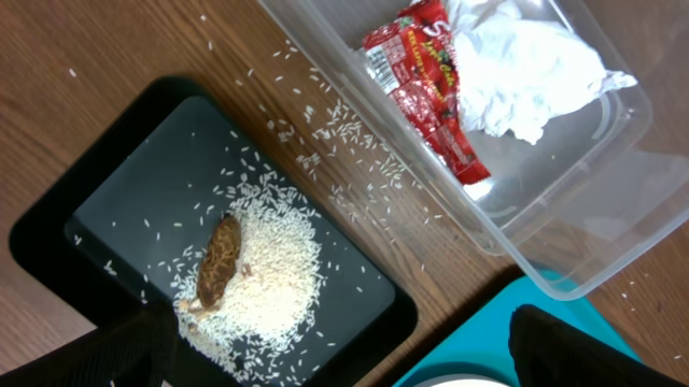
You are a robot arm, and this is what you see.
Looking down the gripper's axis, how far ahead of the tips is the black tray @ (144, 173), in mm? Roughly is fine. Approx. 190 mm
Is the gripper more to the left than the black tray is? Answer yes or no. No
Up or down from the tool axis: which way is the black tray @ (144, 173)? Down
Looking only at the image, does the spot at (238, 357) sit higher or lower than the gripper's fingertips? Lower
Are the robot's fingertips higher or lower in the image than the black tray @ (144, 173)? Lower
